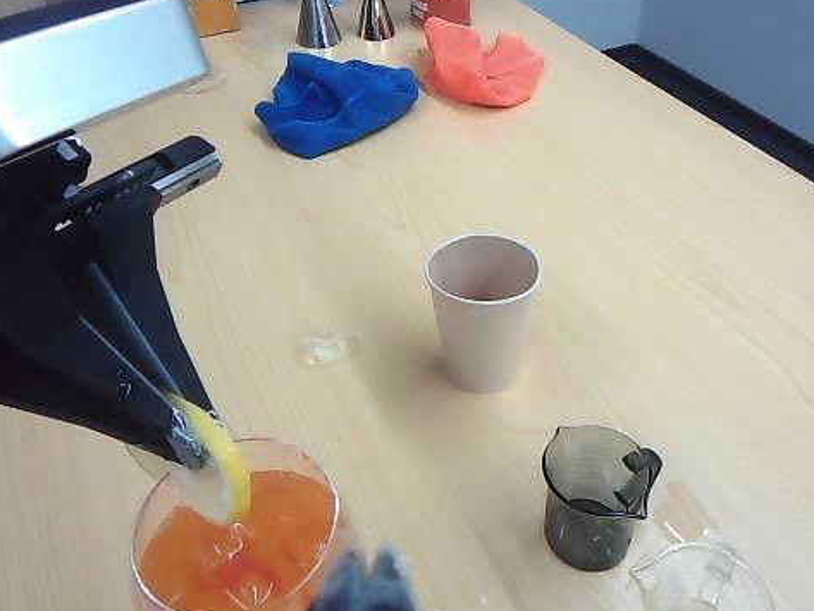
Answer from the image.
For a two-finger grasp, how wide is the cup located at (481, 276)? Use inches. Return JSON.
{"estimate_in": 2.3}
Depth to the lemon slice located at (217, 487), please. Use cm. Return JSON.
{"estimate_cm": 24.8}
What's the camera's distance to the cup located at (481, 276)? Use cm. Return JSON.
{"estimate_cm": 55.1}
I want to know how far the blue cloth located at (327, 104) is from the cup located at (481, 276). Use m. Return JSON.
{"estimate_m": 0.381}
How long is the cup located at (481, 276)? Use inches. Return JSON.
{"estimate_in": 4.3}
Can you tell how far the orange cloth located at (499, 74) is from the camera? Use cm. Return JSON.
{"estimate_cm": 90.4}
